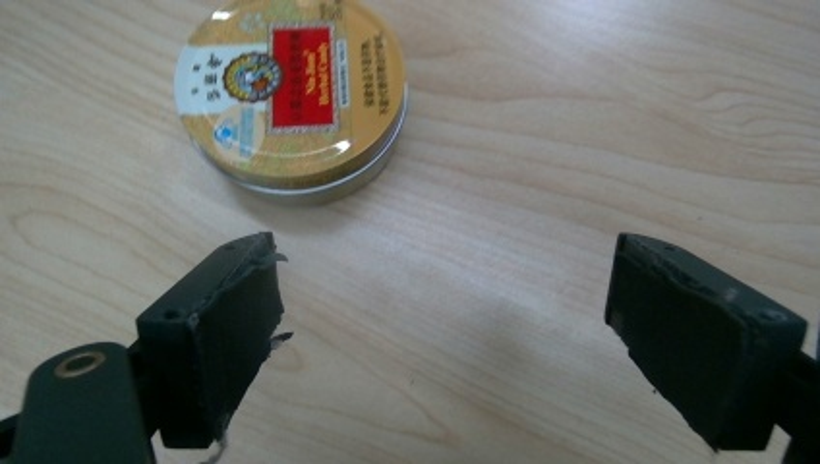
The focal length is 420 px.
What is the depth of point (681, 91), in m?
0.16
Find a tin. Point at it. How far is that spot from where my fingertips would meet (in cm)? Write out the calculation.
Where the fingertips would meet: pixel (442, 256), depth ≈ 11.2 cm
Tin: pixel (291, 86), depth ≈ 12.6 cm
Forward = object depth - fingertip depth = 12.6 - 11.2 = 1.4 cm
Right of the fingertips ≈ -4.4 cm
Down from the fingertips ≈ -5.0 cm
Distance = √(forward² + right² + down²) = √(1.4² + (-4.4)² + (-5.0)²) = 6.8 cm
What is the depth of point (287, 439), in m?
0.12
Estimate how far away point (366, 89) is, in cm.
12.7
